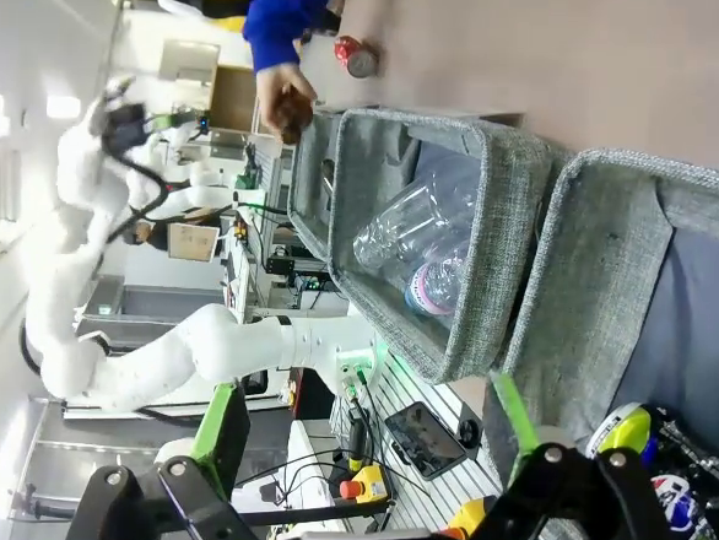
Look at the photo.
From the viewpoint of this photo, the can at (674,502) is 17.8 centimetres away.
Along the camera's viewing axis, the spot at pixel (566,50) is 33.1 centimetres out.
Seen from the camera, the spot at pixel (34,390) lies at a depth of 297.4 centimetres.
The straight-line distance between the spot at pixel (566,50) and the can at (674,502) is 35.6 centimetres.
